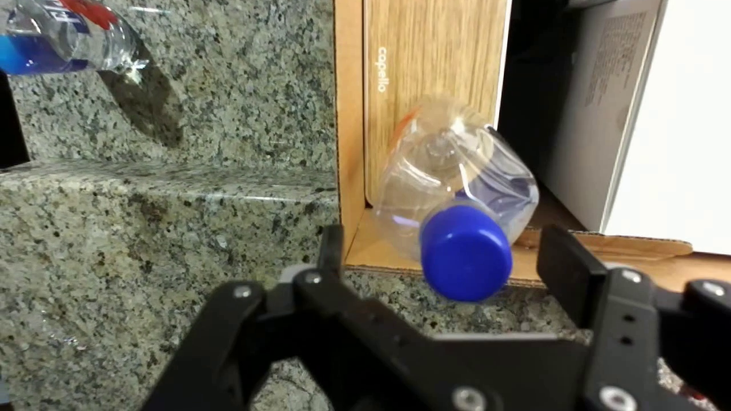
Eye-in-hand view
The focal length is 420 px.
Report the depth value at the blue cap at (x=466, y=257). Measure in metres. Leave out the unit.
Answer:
0.137
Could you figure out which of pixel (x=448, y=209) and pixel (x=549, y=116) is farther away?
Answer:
pixel (x=549, y=116)
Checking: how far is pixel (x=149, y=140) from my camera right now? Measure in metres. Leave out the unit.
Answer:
0.509
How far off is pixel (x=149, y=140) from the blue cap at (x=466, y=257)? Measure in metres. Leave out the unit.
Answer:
0.485
